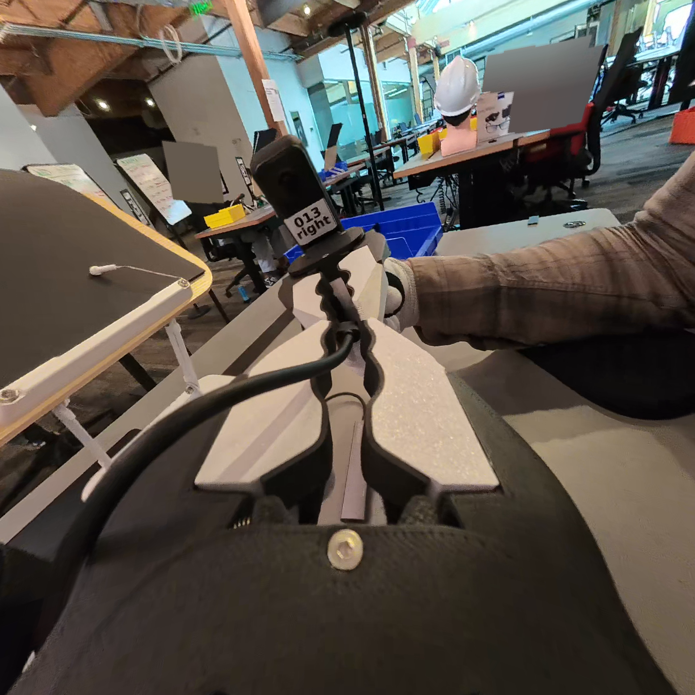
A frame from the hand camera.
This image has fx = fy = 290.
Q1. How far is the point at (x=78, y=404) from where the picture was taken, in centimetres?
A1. 219.2

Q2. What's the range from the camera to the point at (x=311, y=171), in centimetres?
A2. 22.2

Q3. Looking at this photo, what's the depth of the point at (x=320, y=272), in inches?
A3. 8.6

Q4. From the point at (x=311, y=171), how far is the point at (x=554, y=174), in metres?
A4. 2.512

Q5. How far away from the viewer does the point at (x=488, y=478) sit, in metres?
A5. 0.064

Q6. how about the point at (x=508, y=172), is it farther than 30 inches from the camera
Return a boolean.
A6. True

